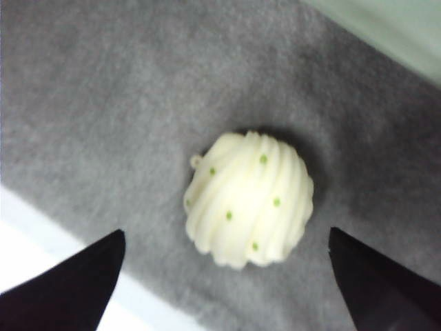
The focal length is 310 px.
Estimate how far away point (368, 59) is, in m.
0.131
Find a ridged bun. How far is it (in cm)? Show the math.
Pixel: (249, 200)
Endpoints: (249, 132), (249, 262)
Size in the image = 262 − 132 = 130 px
True size ≈ 5.4 cm
Distance = focal length × true size / size in the image = 310 × 5.4 / 130 = 12.9 cm
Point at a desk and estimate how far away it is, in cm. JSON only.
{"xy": [104, 104], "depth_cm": 15.1}
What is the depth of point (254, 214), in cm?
12.1
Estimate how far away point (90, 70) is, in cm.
15.0
